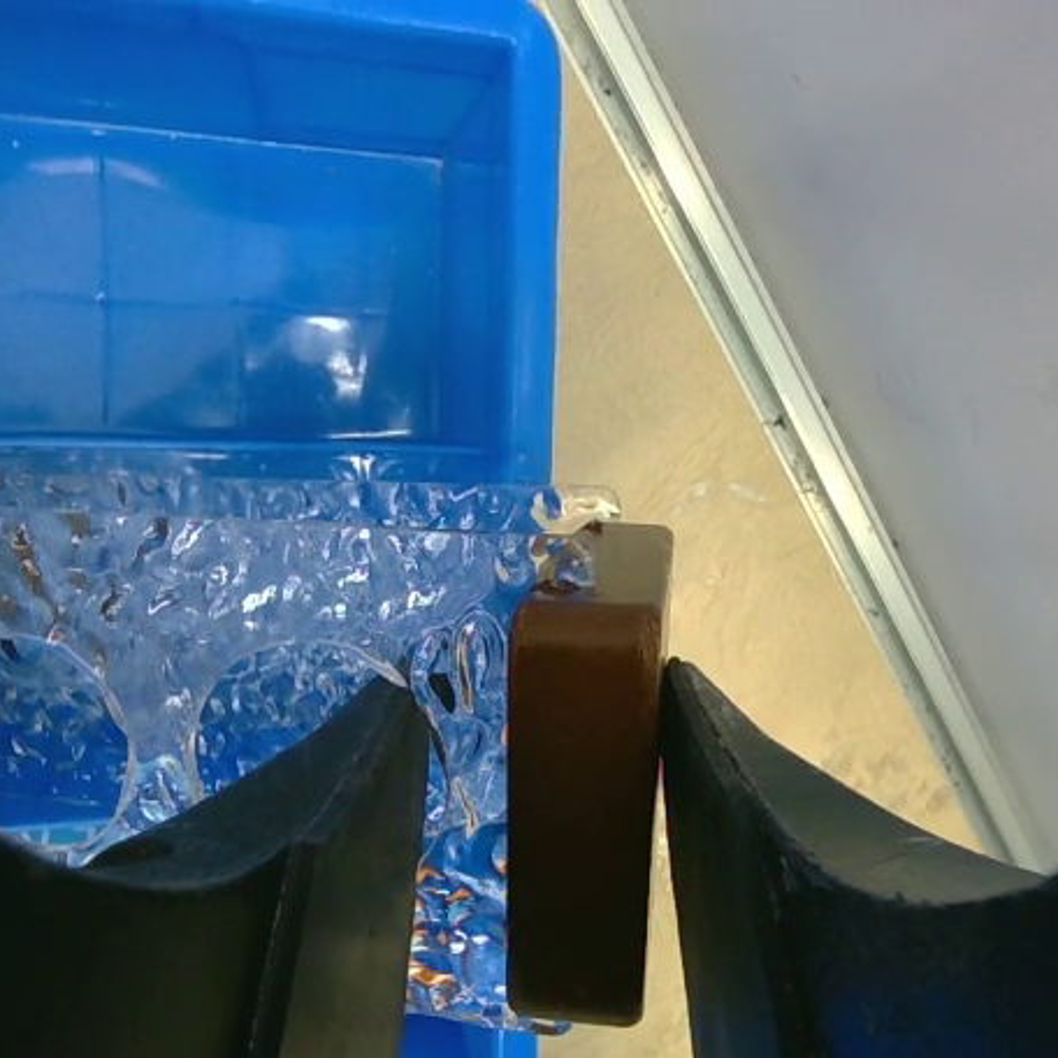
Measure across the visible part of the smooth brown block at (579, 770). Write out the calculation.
True span ≈ 1.9 cm
Opposite edges: (510, 766), (658, 776)
Span in pixels = √((658 − 510)² + (776 − 766)²) = 148 px
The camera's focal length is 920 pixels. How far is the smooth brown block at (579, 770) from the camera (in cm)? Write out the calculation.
Depth = focal length × true span / span in pixels = 920 × 1.9 / 148 = 11.8 cm
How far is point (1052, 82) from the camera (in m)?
0.20
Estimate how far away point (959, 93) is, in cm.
22.6
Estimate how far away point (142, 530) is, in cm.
13.4
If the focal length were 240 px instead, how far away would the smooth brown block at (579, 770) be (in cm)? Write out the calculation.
Depth = focal length × true span / span in pixels = 240 × 1.9 / 148 = 3.1 cm
